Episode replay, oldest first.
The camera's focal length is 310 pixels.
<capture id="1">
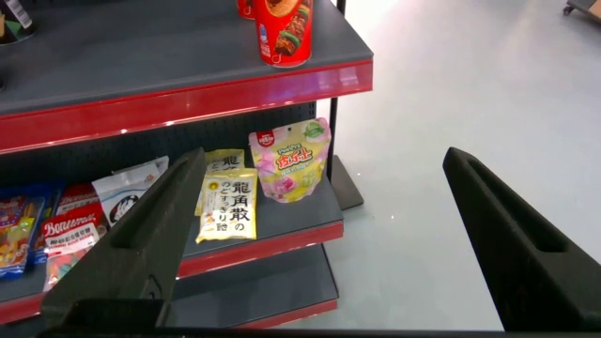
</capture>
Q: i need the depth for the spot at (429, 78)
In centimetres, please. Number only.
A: 202.2
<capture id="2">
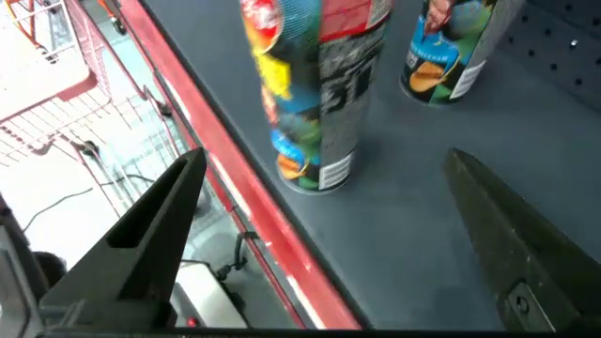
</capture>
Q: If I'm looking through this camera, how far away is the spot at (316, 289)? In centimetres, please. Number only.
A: 23.4
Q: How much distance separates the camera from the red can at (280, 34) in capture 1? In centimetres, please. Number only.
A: 35.7
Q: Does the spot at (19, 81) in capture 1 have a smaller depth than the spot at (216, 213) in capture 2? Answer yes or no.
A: yes
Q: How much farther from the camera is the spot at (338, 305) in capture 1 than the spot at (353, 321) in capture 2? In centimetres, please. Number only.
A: 96.2
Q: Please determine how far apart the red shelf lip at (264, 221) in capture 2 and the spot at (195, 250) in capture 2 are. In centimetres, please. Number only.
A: 103.3
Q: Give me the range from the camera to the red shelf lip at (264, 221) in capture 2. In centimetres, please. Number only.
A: 27.2
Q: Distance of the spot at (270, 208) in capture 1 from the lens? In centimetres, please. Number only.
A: 77.6
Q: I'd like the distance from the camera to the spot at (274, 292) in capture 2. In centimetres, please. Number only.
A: 105.5
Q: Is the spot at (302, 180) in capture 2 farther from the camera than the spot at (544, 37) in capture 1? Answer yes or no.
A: no
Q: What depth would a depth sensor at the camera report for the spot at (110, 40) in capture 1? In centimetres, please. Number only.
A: 44.8
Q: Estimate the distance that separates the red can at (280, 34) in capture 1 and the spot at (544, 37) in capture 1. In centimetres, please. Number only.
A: 286.9
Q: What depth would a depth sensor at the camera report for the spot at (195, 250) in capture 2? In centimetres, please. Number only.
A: 119.8
